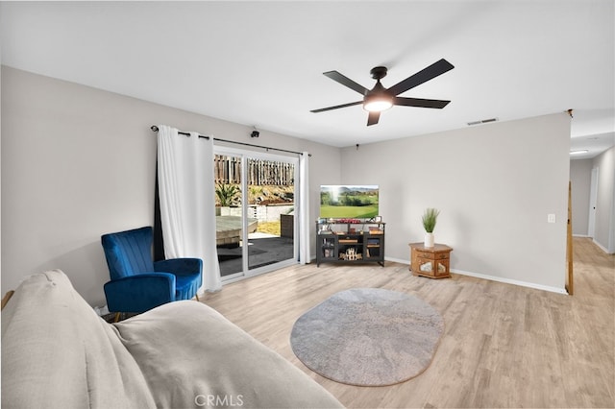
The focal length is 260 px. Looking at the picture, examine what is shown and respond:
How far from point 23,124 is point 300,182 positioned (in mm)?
3589

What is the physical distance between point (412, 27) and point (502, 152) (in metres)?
3.15

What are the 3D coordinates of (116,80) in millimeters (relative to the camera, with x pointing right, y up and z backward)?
(-1838, 1199, -2463)

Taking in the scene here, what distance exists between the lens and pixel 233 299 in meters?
3.31

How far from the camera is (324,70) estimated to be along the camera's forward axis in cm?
229

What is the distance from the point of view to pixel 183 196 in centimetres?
328

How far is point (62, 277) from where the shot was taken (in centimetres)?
129

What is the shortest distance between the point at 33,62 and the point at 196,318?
260cm

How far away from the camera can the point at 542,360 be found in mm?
2070

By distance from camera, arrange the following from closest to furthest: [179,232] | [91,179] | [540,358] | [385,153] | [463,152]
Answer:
[540,358]
[91,179]
[179,232]
[463,152]
[385,153]

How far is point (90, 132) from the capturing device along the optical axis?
2621 millimetres

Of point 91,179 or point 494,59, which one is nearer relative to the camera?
point 494,59

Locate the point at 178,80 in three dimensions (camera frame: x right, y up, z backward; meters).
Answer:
(-1.25, 1.21, -2.47)

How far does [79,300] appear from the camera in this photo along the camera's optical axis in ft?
3.77

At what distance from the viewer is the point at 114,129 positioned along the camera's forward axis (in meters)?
2.78

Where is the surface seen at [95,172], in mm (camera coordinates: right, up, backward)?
(-2198, 334, -2650)

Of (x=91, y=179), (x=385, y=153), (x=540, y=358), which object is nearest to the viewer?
(x=540, y=358)

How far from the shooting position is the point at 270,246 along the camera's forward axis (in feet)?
18.1

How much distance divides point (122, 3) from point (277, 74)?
118 cm

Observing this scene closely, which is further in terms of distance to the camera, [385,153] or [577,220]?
[577,220]

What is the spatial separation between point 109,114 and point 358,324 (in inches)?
136

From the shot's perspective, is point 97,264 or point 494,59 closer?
point 494,59

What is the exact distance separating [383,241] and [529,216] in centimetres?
215
